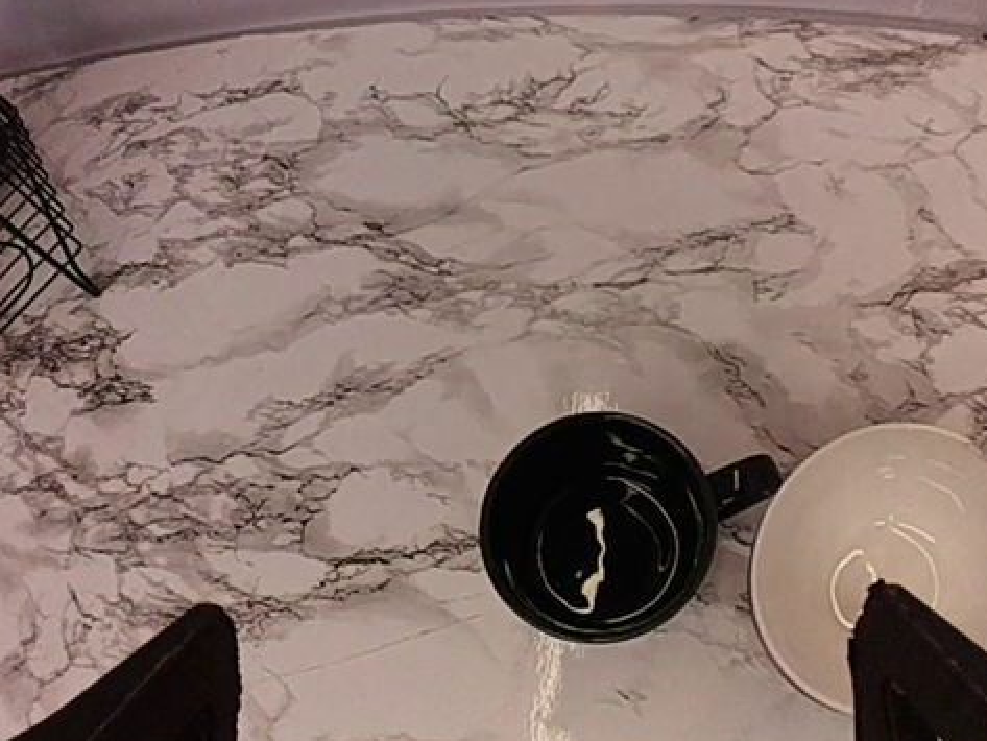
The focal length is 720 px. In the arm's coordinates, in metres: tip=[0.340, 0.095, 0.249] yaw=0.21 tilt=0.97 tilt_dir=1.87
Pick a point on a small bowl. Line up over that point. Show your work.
Small bowl: pixel (906, 506)
Spot straight below the gripper: (604, 652)
Error right in the picture ≈ 0.135 m
Error up in the picture ≈ 0.048 m
Picture right, in the arm's axes = (cos(yaw), sin(yaw)) = (cos(0.21), sin(0.21)) = (0.978, 0.208)
Picture up, in the arm's axes = (-sin(yaw), cos(yaw)) = (-0.208, 0.978)
Move = error right × picture right + error up × picture up = 0.135 × (0.978, 0.208) + 0.048 × (-0.208, 0.978) = (0.122, 0.075) m
New position = tip + move = (0.340, 0.095) + (0.122, 0.075) = (0.462, 0.170) m
Distance to move = √(0.122² + 0.075²) = 0.143 m
Already lined up (within 0.02 m)? 0.143 ≥ 0.02, so no
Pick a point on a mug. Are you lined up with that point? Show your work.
Mug: pixel (604, 512)
Spot straight below the gripper: (604, 652)
Error right in the picture ≈ 0.003 m
Error up in the picture ≈ 0.068 m
Picture right, in the arm's axes = (cos(yaw), sin(yaw)) = (cos(0.21), sin(0.21)) = (0.978, 0.208)
Picture up, in the arm's axes = (-sin(yaw), cos(yaw)) = (-0.208, 0.978)
Move = error right × picture right + error up × picture up = 0.003 × (0.978, 0.208) + 0.068 × (-0.208, 0.978) = (-0.011, 0.067) m
New position = tip + move = (0.340, 0.095) + (-0.011, 0.067) = (0.329, 0.162) m
Distance to move = √((-0.011)² + 0.067²) = 0.068 m
Lined up (within 0.02 m)? 0.068 ≥ 0.02, so no
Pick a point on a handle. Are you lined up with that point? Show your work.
Handle: pixel (752, 479)
Spot straight below the gripper: (604, 652)
Error right in the picture ≈ 0.064 m
Error up in the picture ≈ 0.063 m
Picture right, in the arm's axes = (cos(yaw), sin(yaw)) = (cos(0.21), sin(0.21)) = (0.978, 0.208)
Picture up, in the arm's axes = (-sin(yaw), cos(yaw)) = (-0.208, 0.978)
Move = error right × picture right + error up × picture up = 0.064 × (0.978, 0.208) + 0.063 × (-0.208, 0.978) = (0.049, 0.075) m
New position = tip + move = (0.340, 0.095) + (0.049, 0.075) = (0.389, 0.170) m
Distance to move = √(0.049² + 0.075²) = 0.090 m
Lined up (within 0.02 m)? 0.090 ≥ 0.02, so no
